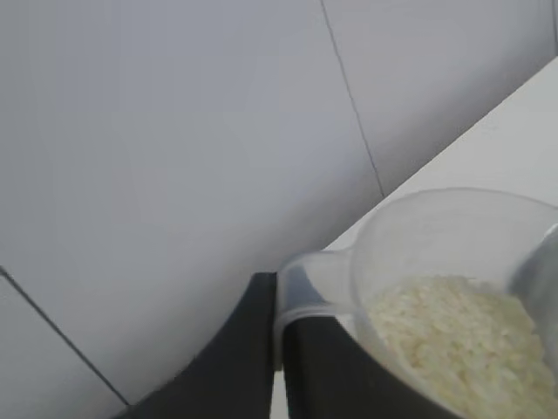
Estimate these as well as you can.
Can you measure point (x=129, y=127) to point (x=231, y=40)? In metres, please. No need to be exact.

I get 0.13 metres.

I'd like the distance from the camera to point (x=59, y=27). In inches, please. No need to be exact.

Point (x=59, y=27) sits about 14 inches away.

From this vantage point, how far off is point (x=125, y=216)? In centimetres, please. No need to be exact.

I'd say 43 centimetres.

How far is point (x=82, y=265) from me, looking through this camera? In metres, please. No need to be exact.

It's roughly 0.43 metres from the lens.

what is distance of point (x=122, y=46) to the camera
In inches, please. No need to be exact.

I'd estimate 15 inches.

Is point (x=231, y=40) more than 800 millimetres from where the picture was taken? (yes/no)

no

